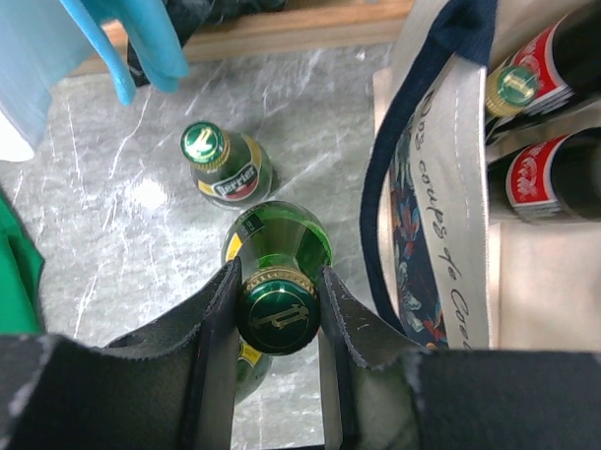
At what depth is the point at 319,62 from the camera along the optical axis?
41.1 centimetres

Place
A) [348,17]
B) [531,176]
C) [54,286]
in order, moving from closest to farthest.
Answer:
[531,176] → [348,17] → [54,286]

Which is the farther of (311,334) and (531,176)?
(531,176)

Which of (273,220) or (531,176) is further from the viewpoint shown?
(531,176)

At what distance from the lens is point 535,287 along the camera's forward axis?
0.367m

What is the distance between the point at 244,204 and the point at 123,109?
19.0 centimetres

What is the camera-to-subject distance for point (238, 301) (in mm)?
113

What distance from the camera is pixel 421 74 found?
20.1cm

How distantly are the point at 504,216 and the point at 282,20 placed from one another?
0.868 ft

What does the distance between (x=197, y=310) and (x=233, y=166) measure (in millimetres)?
183

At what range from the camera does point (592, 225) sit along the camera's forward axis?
1.015 feet

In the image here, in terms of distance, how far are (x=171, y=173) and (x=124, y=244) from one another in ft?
0.297

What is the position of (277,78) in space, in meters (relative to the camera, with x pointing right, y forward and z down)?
(-0.025, 0.410, -0.156)

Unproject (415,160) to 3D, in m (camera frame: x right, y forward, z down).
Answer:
(0.072, 0.241, -0.040)

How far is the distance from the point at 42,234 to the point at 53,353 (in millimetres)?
449

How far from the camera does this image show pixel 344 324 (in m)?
0.088

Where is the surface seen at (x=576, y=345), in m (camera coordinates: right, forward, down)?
(0.227, 0.314, 0.099)

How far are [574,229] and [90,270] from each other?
467mm

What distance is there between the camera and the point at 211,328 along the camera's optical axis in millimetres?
88

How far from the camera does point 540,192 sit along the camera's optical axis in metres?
0.255

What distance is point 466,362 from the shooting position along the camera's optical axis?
0.108ft

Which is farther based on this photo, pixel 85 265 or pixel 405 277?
pixel 85 265

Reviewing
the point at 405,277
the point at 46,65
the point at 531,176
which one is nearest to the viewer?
the point at 46,65
